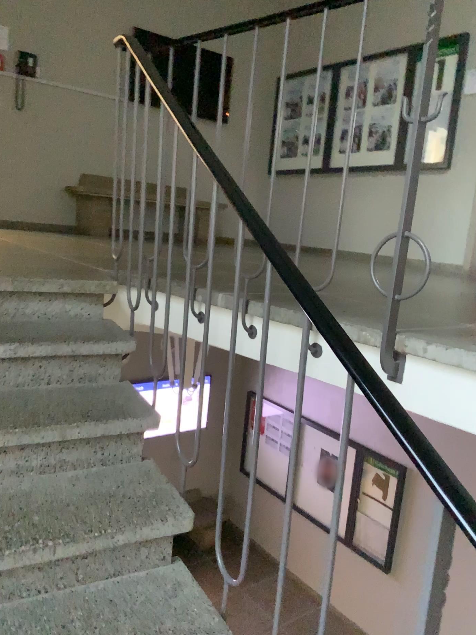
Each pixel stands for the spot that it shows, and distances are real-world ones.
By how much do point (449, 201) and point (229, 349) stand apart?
155 inches

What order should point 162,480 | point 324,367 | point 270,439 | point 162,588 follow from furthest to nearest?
point 324,367 > point 162,480 > point 162,588 > point 270,439

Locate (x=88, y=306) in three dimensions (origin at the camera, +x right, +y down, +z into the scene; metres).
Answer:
(-0.56, -0.04, 2.06)

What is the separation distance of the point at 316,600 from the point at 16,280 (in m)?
1.54

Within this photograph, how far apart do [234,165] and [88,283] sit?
2.37 ft

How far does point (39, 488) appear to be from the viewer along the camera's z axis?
148 cm

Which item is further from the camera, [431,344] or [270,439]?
[431,344]

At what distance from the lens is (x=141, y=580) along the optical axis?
1387 mm

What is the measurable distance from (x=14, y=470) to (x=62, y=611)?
42 cm

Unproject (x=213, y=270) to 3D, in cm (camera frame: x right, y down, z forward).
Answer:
(-10, -19, 218)

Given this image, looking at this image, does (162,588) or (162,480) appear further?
(162,480)

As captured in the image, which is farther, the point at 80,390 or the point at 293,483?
the point at 80,390

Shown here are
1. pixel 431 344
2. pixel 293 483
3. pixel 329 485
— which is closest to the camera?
pixel 329 485

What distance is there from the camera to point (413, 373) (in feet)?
4.92

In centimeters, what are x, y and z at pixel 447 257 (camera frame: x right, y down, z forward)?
(183, -53, 479)

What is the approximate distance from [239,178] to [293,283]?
86 centimetres

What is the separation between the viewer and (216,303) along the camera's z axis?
6.75ft

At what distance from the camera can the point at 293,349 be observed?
182 cm

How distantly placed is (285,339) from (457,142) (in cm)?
358

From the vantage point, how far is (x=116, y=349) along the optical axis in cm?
190

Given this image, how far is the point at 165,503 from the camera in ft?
4.87

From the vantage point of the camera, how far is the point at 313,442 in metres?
1.01

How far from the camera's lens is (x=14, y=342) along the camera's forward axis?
5.86ft
